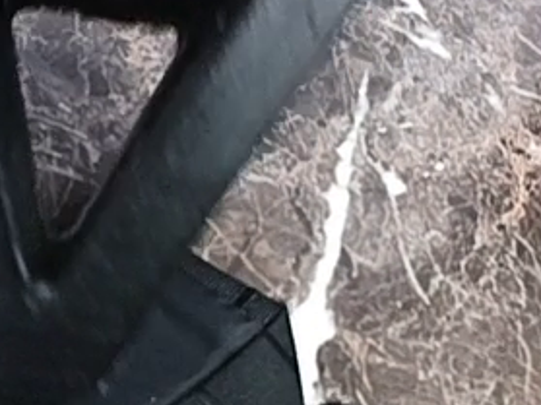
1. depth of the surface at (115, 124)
168 mm
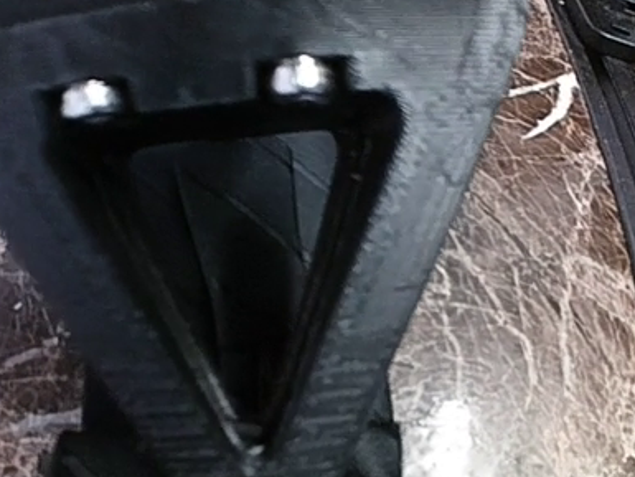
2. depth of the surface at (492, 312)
137 mm
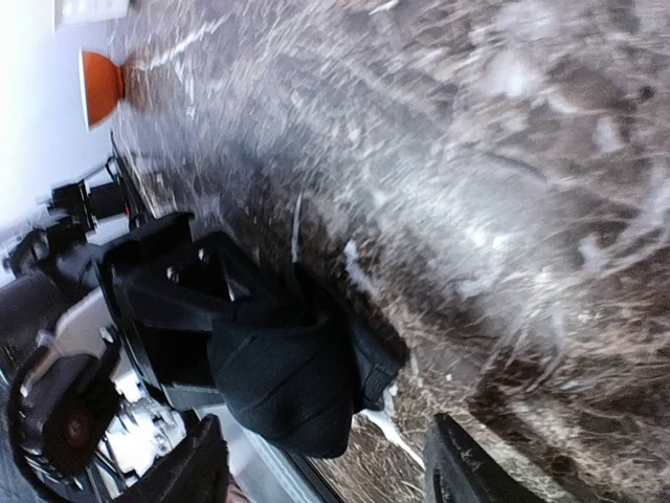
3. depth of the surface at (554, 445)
74 mm
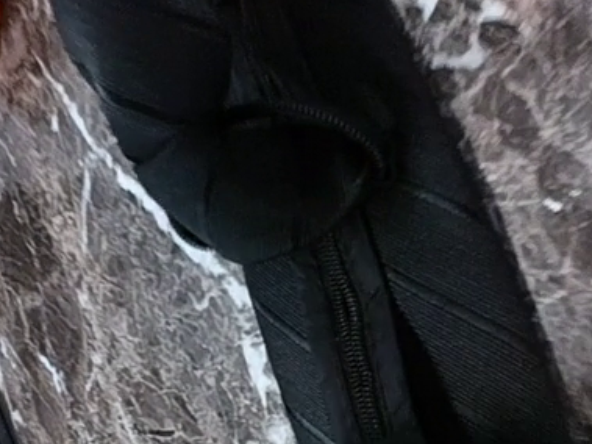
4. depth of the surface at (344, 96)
120 mm
